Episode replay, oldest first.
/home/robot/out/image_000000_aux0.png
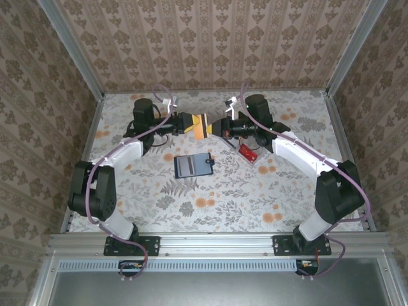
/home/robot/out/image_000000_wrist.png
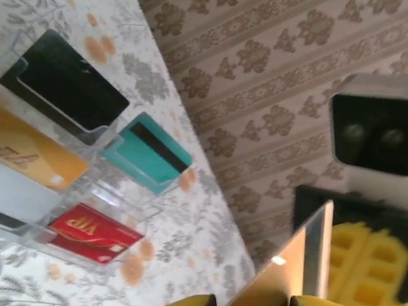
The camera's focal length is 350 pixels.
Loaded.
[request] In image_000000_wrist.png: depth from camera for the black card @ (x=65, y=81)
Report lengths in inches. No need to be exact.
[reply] 11 inches
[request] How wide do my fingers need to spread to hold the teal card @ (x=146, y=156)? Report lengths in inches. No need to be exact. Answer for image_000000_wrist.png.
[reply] 2 inches
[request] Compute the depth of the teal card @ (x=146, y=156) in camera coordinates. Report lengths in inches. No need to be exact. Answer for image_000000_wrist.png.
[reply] 14 inches
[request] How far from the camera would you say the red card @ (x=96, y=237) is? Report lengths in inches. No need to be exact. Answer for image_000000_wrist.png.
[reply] 13 inches
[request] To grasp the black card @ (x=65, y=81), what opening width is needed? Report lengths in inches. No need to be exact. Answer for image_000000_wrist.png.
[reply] 2 inches
